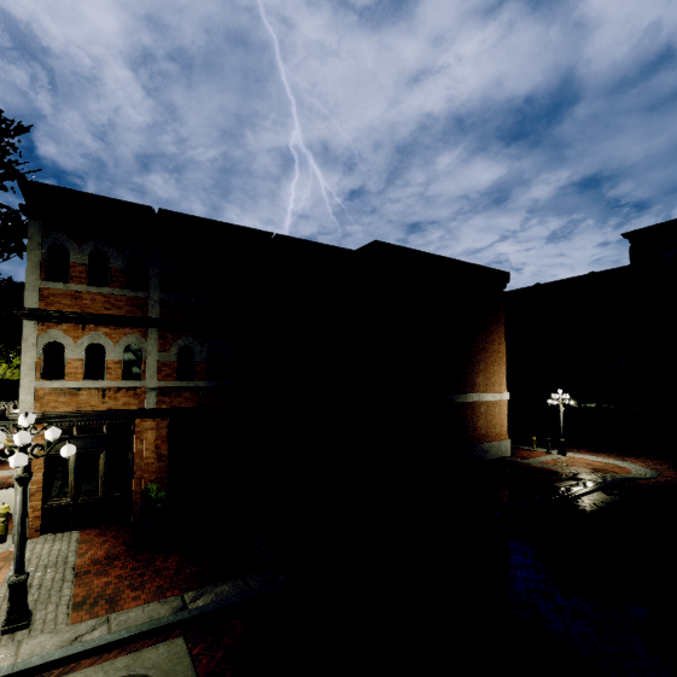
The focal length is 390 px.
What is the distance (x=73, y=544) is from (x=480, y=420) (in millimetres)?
17870

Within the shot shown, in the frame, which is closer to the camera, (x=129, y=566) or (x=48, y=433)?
(x=48, y=433)

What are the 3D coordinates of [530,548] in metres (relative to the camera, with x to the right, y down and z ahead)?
(5.06, 5.53, 9.77)

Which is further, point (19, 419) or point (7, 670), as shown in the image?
point (19, 419)

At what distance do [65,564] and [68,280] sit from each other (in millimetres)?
7588

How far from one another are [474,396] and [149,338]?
15584 mm

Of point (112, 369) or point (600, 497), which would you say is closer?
point (112, 369)

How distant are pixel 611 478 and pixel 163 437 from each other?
707 inches

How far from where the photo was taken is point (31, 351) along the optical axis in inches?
422

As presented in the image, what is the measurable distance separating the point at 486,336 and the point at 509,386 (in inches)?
877

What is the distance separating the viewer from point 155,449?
12.2 meters

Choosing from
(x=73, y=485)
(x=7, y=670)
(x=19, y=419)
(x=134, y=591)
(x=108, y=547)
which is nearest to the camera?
(x=7, y=670)

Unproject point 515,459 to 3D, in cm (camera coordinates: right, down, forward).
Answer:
(953, 649, 2011)

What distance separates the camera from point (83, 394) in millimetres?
11355

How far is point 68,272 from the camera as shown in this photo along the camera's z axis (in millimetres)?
11614

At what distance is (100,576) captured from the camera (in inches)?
332

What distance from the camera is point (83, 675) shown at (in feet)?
18.6

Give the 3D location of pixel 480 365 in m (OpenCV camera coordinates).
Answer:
(7.77, 1.49, 20.68)

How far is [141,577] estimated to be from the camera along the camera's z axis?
27.4 feet

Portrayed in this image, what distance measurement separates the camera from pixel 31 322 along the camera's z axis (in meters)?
10.8

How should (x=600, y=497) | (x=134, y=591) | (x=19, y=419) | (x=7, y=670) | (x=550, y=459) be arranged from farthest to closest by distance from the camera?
(x=550, y=459)
(x=600, y=497)
(x=134, y=591)
(x=19, y=419)
(x=7, y=670)

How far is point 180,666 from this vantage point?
581 centimetres

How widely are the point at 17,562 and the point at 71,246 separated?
27.7ft
